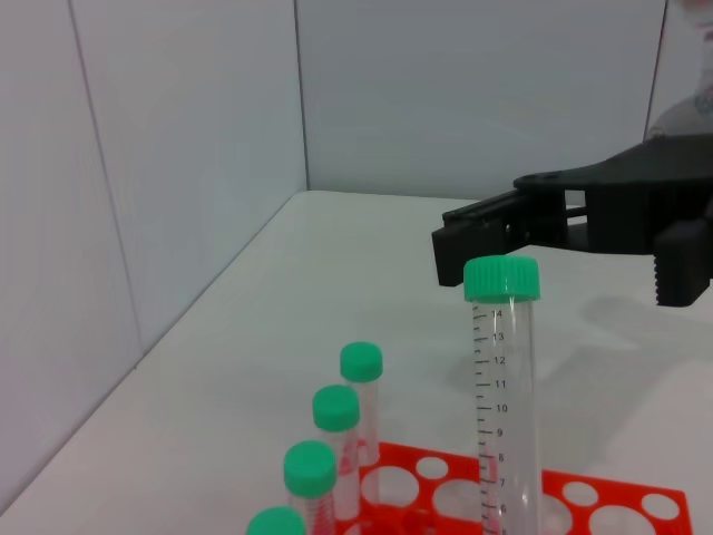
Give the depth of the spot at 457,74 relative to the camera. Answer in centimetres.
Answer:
72.3
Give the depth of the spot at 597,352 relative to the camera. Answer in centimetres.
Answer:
51.8
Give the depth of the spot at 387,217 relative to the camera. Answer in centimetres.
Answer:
74.5
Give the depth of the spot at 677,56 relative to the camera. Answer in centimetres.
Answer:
65.9
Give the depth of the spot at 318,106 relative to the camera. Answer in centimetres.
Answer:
77.7
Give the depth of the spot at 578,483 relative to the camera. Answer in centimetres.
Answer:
33.6
